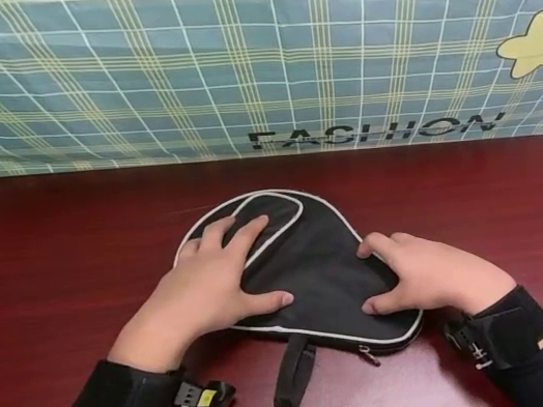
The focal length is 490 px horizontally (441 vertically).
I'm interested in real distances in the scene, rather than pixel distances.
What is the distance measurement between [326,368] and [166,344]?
0.162m

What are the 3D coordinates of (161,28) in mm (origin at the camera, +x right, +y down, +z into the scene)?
(-87, -164, 468)

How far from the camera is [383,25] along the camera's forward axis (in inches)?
18.05

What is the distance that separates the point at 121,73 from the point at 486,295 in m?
0.401

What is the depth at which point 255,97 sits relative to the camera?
1.793 feet

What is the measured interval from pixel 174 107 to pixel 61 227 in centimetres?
24.1

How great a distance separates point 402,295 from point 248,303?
14.3 cm

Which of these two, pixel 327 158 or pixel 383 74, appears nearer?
pixel 383 74

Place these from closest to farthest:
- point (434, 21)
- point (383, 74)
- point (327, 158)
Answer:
point (434, 21)
point (383, 74)
point (327, 158)

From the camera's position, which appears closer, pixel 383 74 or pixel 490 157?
pixel 383 74

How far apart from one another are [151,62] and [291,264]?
250 mm

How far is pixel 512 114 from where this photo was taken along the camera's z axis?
0.601 metres

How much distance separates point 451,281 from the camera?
40.2 cm

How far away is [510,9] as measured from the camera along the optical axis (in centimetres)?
44.1

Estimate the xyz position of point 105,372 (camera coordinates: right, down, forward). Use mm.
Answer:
(-117, 138, 403)

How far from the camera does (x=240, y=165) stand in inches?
30.36

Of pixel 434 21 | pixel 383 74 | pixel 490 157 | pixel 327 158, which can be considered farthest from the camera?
pixel 327 158

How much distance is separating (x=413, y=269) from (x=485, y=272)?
6.5 cm

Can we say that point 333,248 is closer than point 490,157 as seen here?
Yes

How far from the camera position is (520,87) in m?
0.539

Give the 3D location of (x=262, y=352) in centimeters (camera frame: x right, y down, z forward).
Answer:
(-0.8, 16.8, 51.3)

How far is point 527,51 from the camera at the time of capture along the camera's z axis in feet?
1.594

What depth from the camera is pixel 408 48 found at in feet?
1.567
